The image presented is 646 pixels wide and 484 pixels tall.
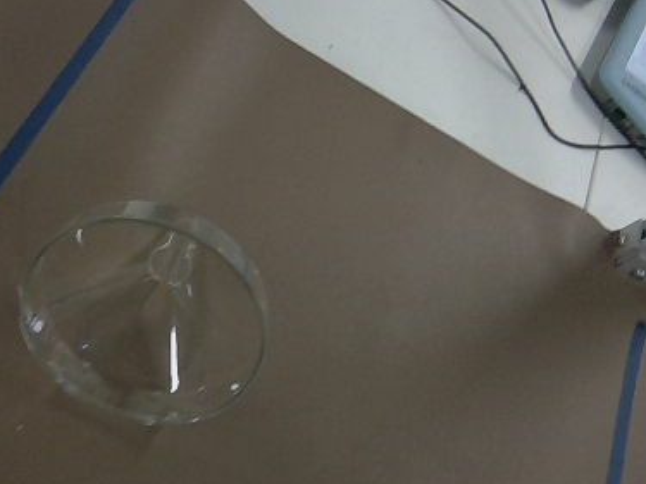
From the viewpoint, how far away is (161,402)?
0.394 metres

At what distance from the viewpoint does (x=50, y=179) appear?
415mm

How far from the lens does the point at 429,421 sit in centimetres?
45.6

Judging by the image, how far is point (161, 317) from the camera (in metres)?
0.412

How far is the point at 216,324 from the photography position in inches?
16.67

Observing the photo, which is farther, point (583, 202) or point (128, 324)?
point (583, 202)

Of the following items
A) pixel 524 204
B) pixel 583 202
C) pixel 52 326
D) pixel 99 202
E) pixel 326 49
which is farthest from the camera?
pixel 583 202

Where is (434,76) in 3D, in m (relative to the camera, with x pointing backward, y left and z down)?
(-0.724, -0.099, -0.148)

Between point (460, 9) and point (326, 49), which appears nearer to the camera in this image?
point (326, 49)

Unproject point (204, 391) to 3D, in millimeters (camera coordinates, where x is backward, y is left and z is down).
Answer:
(-406, 61, 77)

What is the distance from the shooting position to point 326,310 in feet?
1.494

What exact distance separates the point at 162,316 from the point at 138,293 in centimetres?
1.7

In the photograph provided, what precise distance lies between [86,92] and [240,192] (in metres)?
0.104

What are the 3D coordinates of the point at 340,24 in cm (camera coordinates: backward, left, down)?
(-70.0, -1.5, -18.9)

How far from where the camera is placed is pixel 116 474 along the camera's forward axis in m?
0.372

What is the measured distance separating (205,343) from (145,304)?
3.8cm

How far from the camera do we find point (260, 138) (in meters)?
0.483

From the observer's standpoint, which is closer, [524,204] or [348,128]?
[348,128]

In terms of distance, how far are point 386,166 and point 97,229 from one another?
0.633ft

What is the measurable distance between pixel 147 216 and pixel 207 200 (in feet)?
0.127

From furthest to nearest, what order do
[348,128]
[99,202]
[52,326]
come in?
[348,128] > [99,202] > [52,326]

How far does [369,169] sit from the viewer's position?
0.508 meters

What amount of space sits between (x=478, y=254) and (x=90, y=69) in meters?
0.264
